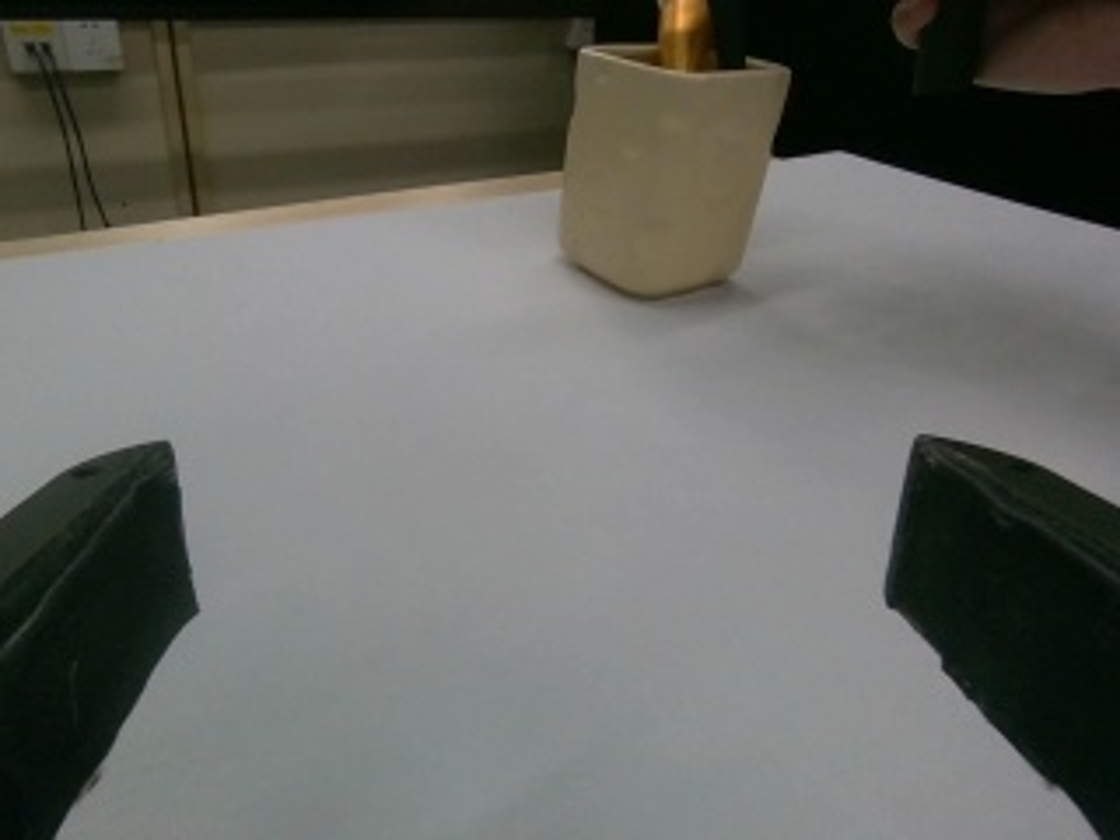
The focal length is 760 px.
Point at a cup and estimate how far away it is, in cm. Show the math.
Position in the image: (670, 131)
Opposite edges: (655, 294), (683, 76)
Size in pixels = √((683 − 655)² + (294 − 76)²) = 220 px
Real size ≈ 10.1 cm
Depth = focal length × real size / size in pixels = 760 × 10.1 / 220 = 34.9 cm
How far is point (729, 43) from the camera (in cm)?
36.9
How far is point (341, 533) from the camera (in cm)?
23.4
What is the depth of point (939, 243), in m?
0.49
